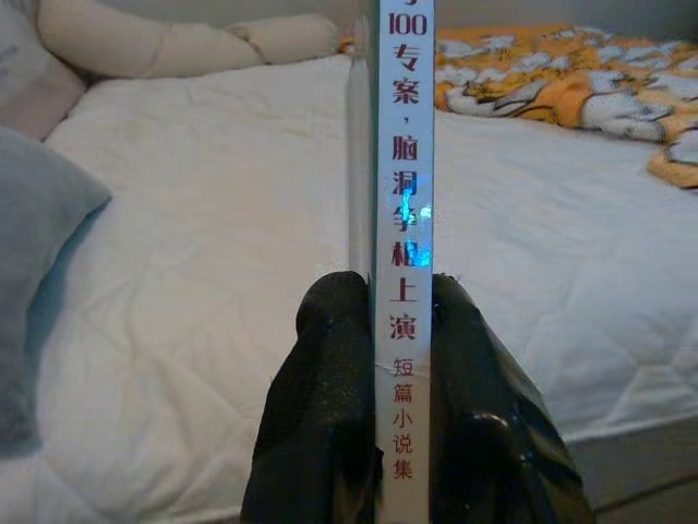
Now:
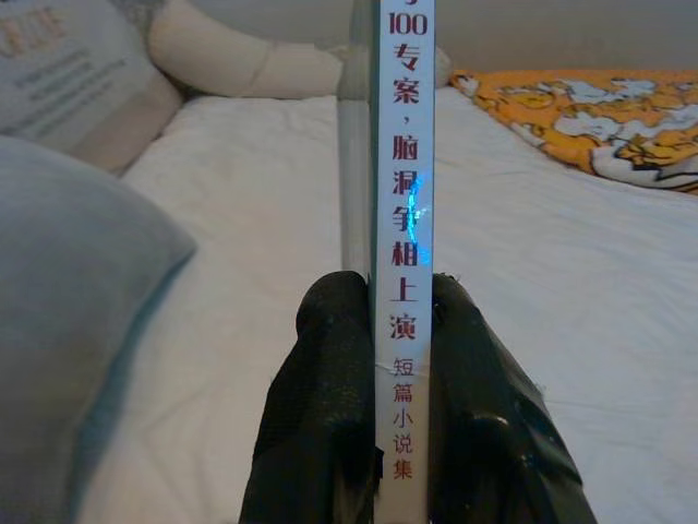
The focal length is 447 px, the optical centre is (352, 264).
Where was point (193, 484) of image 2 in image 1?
[123, 336]
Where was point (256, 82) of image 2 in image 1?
[156, 62]
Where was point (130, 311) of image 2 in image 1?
[58, 235]
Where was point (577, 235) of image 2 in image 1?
hidden
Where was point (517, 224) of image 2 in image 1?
hidden
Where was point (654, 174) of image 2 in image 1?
[492, 105]
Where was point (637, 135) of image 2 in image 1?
[488, 79]
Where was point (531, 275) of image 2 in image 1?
hidden
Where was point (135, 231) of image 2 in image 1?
[53, 176]
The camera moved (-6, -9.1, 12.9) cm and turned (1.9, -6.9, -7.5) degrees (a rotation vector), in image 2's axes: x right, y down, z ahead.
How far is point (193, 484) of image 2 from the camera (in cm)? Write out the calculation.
In image 1: (123, 336)
Lens distortion: small
Without the rotation = (123, 336) rotated by (-1.9, 6.9, 7.5) degrees = (178, 321)
Shift in y = 321 - 484 = -163 px
Pixels from centre = 321 - 264 = 57 px
Depth = (focal length * move down - pixels from centre * move ahead) / shift = (447 * (-9.1) - 57 * 12.9) / (-163) = (-4067.7 - 735.3) / (-163) = -4803 / (-163) = 29.5 cm
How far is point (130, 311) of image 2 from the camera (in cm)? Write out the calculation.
In image 1: (58, 235)
Lens distortion: small
Without the rotation = (58, 235) rotated by (-1.9, 6.9, 7.5) degrees = (135, 219)
Shift in y = 219 - 311 = -92 px
Pixels from centre = 219 - 264 = -45 px
Depth = (focal length * move down - pixels from centre * move ahead) / shift = (447 * (-9.1) - (-45) * 12.9) / (-92) = (-4067.7 - (-580.5)) / (-92) = -3487.2 / (-92) = 37.9 cm
